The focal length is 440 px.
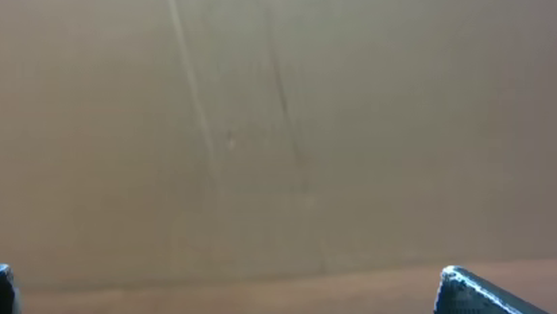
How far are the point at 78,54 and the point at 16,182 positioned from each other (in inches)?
12.61

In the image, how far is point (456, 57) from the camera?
567mm

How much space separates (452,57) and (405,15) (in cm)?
7.8

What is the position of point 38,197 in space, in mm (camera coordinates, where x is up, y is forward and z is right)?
(-82, 829, -480)

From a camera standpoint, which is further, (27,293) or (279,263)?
(27,293)

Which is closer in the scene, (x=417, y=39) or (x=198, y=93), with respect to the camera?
(x=417, y=39)

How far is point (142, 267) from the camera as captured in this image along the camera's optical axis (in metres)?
0.793

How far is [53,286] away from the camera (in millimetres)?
875

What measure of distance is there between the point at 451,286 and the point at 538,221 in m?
0.577

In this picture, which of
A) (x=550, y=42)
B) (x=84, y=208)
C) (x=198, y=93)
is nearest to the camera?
(x=550, y=42)

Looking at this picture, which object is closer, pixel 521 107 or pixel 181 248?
pixel 521 107

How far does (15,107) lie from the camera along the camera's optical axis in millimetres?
791

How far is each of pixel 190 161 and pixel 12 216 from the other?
0.457 meters

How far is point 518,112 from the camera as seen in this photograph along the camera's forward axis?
22.32 inches

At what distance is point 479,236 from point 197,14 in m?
0.501

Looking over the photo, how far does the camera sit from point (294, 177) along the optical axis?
0.666m

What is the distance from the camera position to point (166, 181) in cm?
73.2

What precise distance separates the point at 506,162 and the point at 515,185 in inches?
1.24

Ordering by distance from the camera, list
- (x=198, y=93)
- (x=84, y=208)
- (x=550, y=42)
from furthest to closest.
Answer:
(x=84, y=208) > (x=198, y=93) > (x=550, y=42)

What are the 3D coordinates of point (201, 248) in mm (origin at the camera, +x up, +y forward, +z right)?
(-156, 745, -132)

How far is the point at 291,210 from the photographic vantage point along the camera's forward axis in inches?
26.83

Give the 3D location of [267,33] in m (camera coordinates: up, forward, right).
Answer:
(0.178, 0.622, -0.016)

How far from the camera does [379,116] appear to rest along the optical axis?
611mm
